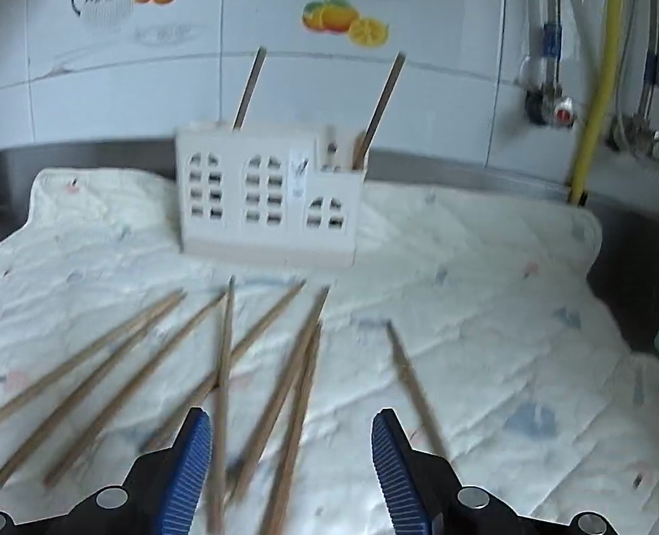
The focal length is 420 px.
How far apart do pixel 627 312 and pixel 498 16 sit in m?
0.40

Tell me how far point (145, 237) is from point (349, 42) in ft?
1.12

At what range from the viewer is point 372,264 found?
18.30 inches

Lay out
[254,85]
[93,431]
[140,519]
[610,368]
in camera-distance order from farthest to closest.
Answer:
1. [254,85]
2. [610,368]
3. [93,431]
4. [140,519]

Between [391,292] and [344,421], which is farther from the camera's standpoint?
[391,292]

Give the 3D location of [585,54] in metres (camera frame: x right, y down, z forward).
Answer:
(0.316, -0.267, 0.398)

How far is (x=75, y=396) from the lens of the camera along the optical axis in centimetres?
24.3

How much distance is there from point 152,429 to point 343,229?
27.2 cm

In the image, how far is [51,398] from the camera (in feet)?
0.79

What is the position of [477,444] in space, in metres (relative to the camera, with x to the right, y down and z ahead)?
(0.099, 0.112, 0.247)

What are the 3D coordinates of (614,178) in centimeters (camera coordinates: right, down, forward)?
(37.4, -12.6, 45.3)

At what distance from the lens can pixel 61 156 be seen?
1.726 feet

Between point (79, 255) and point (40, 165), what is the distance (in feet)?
0.79

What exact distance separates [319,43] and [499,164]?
25.7 centimetres

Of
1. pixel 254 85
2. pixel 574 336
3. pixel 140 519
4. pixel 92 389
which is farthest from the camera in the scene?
pixel 254 85

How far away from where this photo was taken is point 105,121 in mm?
516

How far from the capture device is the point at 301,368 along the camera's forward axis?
30.1 centimetres

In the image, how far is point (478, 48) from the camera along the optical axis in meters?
0.42

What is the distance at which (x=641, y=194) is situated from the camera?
0.45m

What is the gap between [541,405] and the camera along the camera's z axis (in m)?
0.28

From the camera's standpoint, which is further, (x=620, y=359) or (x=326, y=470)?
(x=620, y=359)

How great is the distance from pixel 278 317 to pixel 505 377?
0.645 feet
